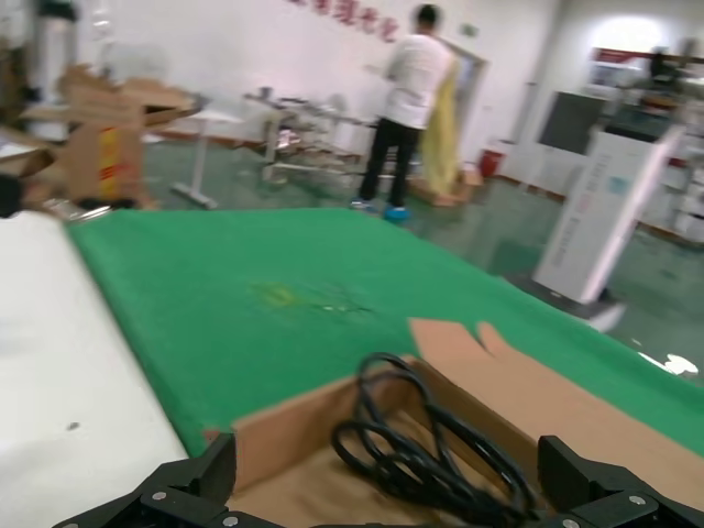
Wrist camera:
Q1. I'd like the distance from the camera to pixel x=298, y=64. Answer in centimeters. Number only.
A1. 443.3

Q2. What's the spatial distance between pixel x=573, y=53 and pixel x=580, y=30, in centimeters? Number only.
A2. 29.9

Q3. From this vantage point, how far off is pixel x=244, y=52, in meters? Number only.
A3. 4.013

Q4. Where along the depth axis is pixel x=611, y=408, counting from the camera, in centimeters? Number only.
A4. 45.7

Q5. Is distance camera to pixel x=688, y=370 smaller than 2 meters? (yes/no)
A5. no

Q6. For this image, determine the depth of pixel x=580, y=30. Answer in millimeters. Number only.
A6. 5904

